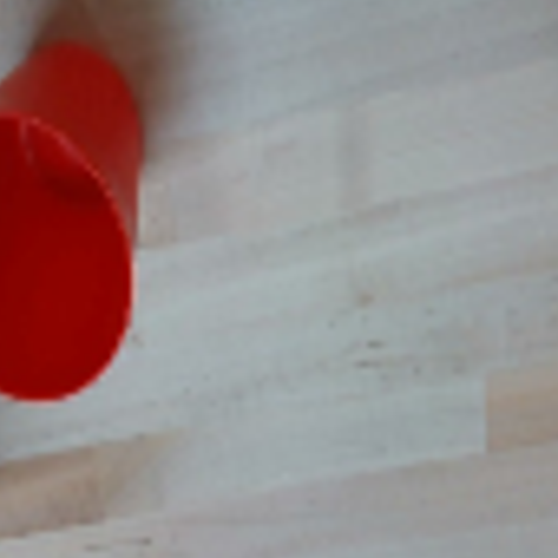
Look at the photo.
In camera coordinates, the table @ (377, 377) has a depth of 38.8 cm.
Point (279, 154) sits 35.1 cm from the camera.
The camera is separated from the red cup @ (29, 219) by 34.0 cm.
In this image, the depth of point (541, 180) is roughly 35.1 cm.
